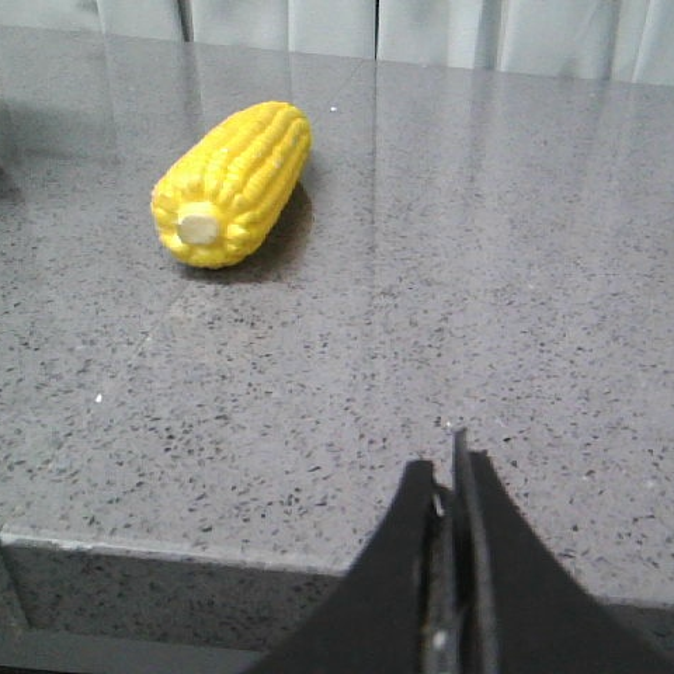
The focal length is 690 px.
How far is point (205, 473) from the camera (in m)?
0.209
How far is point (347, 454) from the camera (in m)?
0.220
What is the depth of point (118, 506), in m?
0.196
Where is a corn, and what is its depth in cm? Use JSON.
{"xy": [221, 197], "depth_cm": 28.3}
